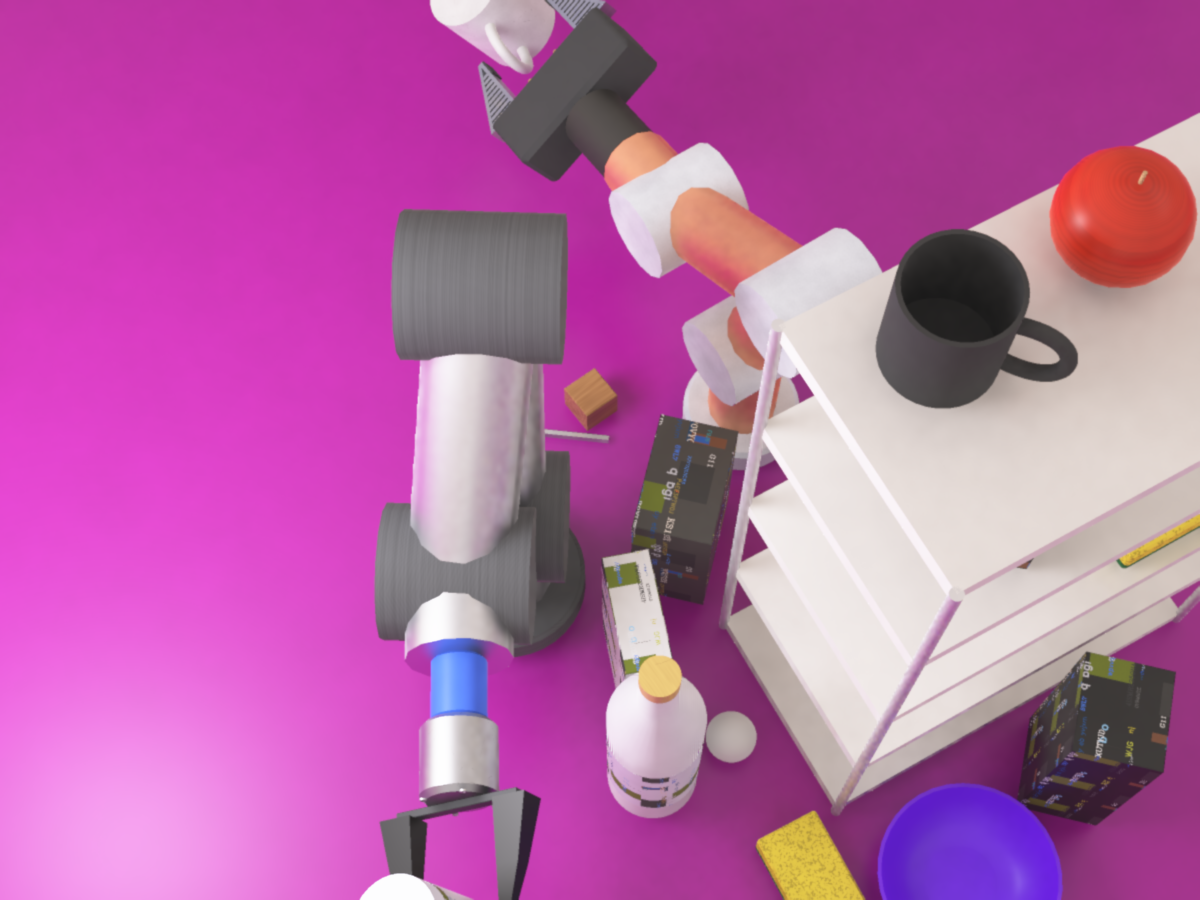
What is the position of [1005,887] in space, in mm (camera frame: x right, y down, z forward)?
(335, 361, 1451)

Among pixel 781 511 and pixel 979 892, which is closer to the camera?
pixel 781 511

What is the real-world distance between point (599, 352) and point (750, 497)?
1.409ft

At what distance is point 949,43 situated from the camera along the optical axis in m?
1.788

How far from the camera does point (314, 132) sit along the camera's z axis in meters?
1.753

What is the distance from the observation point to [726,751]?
1.467 meters

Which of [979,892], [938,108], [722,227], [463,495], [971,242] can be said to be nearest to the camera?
[971,242]

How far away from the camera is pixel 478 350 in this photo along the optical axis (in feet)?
3.966

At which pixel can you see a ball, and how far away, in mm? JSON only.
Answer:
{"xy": [731, 736], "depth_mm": 1465}

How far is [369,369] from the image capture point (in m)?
1.649

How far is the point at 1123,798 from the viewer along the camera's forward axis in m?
1.380

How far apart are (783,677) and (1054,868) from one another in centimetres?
26.9

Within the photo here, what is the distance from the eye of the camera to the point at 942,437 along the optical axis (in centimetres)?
99.0

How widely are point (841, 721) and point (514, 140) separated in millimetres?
577

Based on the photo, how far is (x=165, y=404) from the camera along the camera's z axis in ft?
5.369

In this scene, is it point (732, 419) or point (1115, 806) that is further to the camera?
point (732, 419)

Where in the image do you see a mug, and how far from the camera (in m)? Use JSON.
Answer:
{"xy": [500, 27], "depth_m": 1.604}

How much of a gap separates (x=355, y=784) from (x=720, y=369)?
1.537 feet

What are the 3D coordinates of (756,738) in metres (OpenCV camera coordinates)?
(0.132, 0.243, 1.483)
